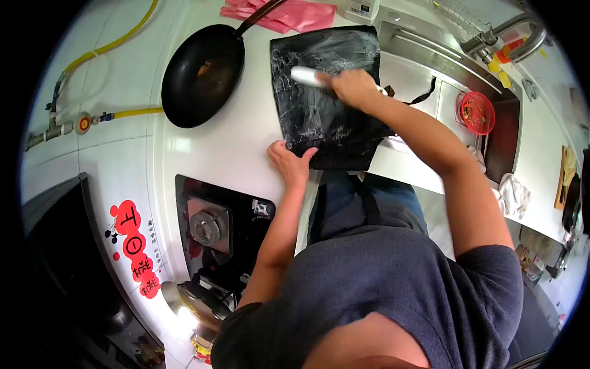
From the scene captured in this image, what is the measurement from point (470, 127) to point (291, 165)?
2.455ft

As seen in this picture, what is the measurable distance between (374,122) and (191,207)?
0.65 meters

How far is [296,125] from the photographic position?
0.46 metres

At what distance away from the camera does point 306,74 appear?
0.39 m

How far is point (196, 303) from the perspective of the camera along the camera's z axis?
67.0 centimetres

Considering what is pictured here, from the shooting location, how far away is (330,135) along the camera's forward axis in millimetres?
446

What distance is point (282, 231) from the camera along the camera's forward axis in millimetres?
407

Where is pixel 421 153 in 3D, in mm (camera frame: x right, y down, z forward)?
(195, -66, 280)

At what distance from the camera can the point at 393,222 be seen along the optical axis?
350 millimetres

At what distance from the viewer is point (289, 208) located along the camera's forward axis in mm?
421

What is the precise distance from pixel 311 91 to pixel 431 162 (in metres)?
0.33

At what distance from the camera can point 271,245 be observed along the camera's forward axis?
1.299 feet

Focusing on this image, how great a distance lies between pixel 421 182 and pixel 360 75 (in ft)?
1.04

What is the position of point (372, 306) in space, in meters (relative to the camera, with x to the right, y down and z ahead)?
(0.067, 0.120, 0.162)

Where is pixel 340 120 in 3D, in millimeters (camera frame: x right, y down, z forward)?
(79, -175, 435)

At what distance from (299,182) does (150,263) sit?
78.1 centimetres

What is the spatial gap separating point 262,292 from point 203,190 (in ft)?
2.67

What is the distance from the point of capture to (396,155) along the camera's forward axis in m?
0.44
